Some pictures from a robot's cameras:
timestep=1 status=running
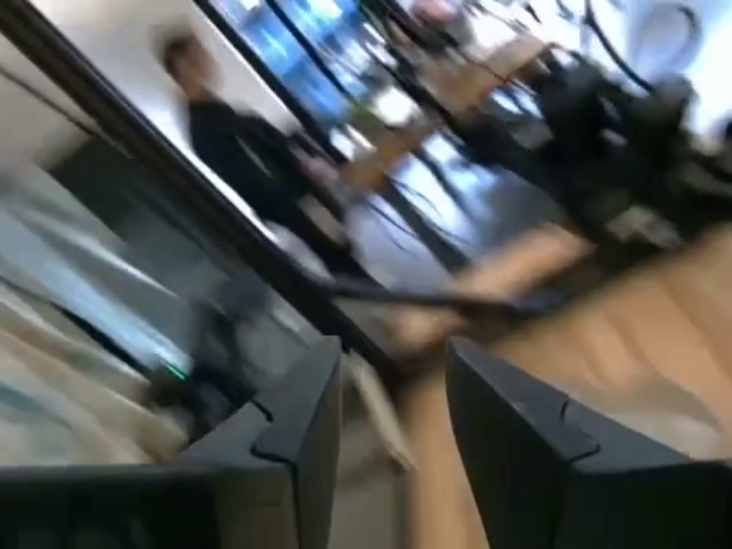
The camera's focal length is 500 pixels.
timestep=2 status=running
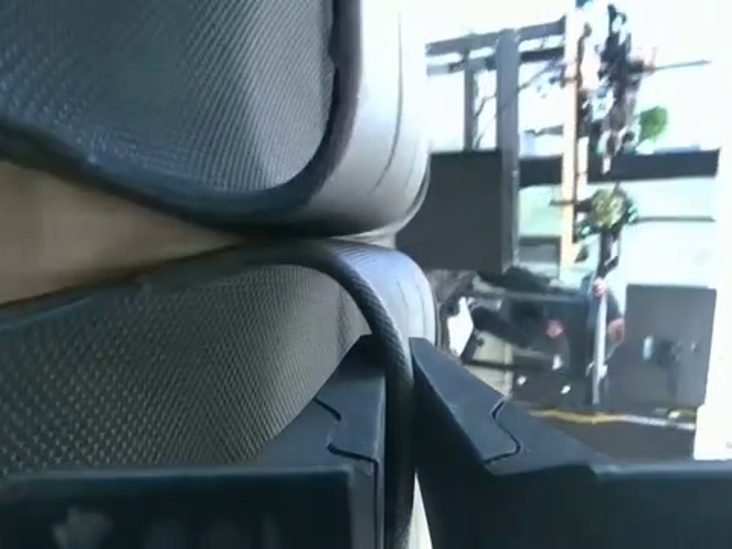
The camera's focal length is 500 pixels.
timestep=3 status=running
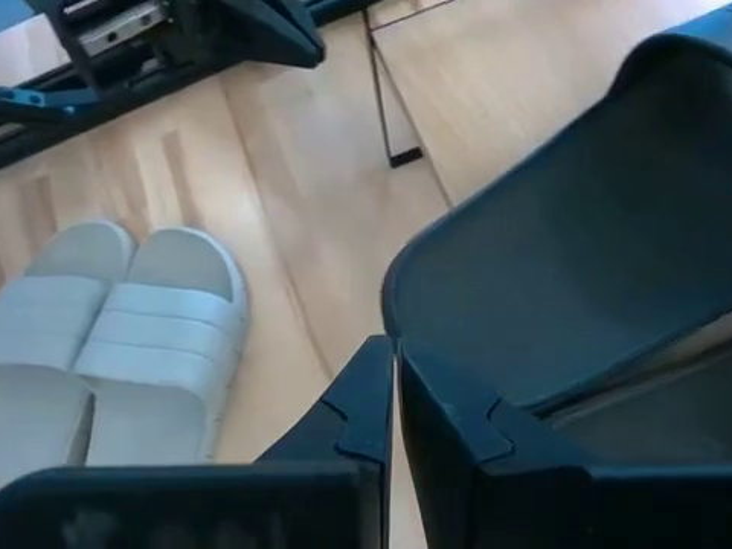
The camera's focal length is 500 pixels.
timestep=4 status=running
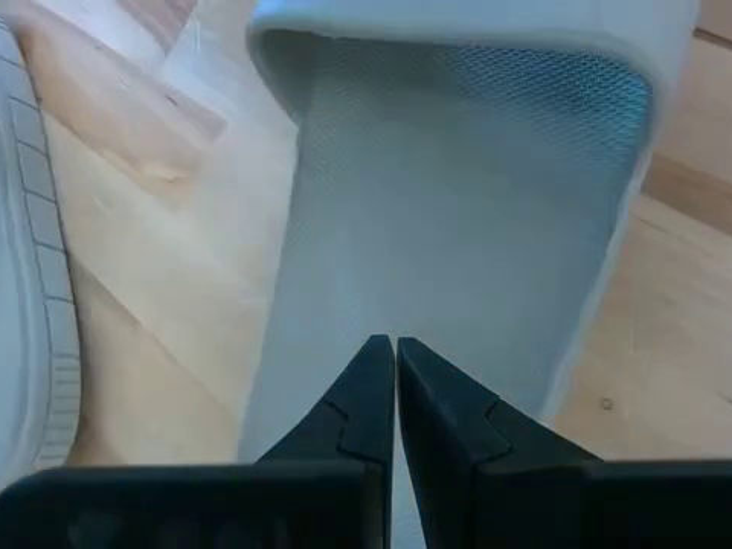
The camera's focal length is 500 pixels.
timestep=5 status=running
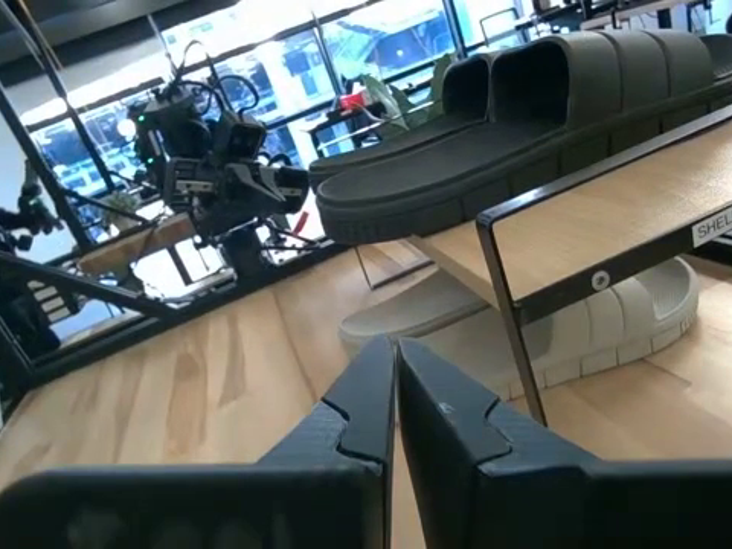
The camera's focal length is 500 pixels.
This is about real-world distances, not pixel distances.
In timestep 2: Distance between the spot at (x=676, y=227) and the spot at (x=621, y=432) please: 1.35 m
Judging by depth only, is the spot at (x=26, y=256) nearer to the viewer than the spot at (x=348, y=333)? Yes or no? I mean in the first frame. no
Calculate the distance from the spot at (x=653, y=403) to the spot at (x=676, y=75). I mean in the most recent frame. 0.19 m
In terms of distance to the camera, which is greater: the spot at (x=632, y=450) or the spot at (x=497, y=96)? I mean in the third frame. the spot at (x=497, y=96)
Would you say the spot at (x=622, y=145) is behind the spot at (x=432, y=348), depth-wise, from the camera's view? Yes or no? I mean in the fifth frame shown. no
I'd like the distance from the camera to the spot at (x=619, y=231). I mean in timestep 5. 0.20 m
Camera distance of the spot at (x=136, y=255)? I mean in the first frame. 2.83 m
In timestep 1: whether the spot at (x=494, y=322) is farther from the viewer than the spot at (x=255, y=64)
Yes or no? no
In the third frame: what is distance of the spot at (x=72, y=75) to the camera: 0.48 m
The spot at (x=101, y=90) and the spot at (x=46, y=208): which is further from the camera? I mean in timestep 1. the spot at (x=46, y=208)
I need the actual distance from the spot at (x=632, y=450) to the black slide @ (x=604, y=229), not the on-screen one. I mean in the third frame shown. 0.08 m
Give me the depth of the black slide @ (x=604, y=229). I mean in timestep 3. 0.20 m
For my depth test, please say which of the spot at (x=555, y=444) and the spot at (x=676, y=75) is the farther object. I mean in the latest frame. the spot at (x=676, y=75)
